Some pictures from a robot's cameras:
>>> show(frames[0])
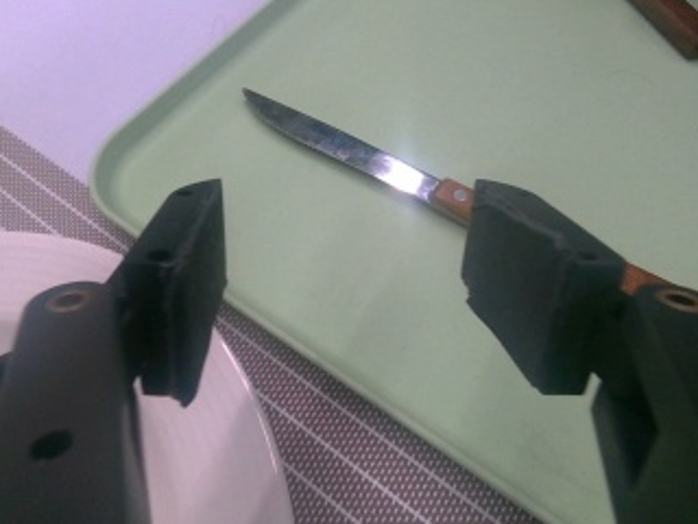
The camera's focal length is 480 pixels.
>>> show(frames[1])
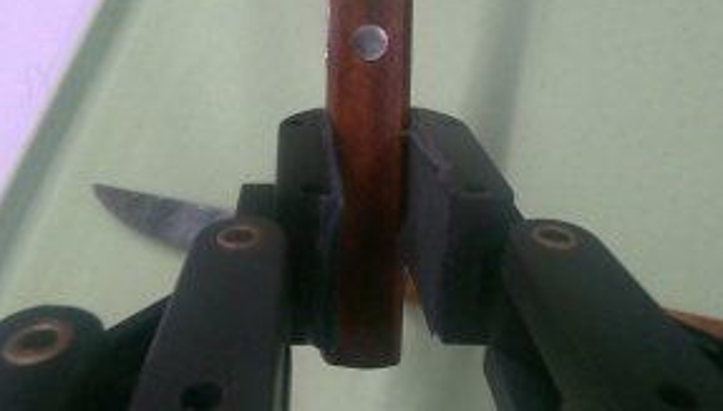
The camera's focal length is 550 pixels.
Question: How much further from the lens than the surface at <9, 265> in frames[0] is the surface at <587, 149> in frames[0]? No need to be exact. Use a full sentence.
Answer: The front-to-back separation from the surface at <9, 265> in frames[0] back to the surface at <587, 149> in frames[0] is 6 centimetres.

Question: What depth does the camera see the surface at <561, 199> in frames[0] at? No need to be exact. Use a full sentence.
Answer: The surface at <561, 199> in frames[0] is at a depth of 20 centimetres.

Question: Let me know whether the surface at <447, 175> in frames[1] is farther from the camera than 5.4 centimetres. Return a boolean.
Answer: true

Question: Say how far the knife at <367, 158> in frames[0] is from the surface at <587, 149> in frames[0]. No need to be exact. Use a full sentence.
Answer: Measured in 3D, the distance from the knife at <367, 158> in frames[0] to the surface at <587, 149> in frames[0] is 10 centimetres.

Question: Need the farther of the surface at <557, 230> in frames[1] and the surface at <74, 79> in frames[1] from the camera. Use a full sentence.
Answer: Between the surface at <557, 230> in frames[1] and the surface at <74, 79> in frames[1], the more distant from the lens is the surface at <74, 79> in frames[1].

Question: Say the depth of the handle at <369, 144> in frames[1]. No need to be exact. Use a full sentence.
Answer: The estimated depth of the handle at <369, 144> in frames[1] from the camera is 9 centimetres.

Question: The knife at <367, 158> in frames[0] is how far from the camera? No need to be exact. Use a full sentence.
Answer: The camera sees the knife at <367, 158> in frames[0] at a depth of 21 centimetres.

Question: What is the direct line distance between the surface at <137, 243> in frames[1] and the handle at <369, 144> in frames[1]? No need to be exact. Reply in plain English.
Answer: Straight-line distance, the surface at <137, 243> in frames[1] to the handle at <369, 144> in frames[1]: 11 centimetres.

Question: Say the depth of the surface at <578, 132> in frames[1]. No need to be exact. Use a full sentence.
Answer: The image puts the surface at <578, 132> in frames[1] at a depth of 17 centimetres.

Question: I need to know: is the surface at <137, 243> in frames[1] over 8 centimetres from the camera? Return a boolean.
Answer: true

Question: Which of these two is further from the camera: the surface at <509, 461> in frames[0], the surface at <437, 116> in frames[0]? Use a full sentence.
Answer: When the surface at <509, 461> in frames[0] and the surface at <437, 116> in frames[0] are compared by camera distance, the farther is the surface at <437, 116> in frames[0].

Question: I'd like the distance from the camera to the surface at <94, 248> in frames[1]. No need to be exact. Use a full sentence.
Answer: The camera sees the surface at <94, 248> in frames[1] at a depth of 17 centimetres.

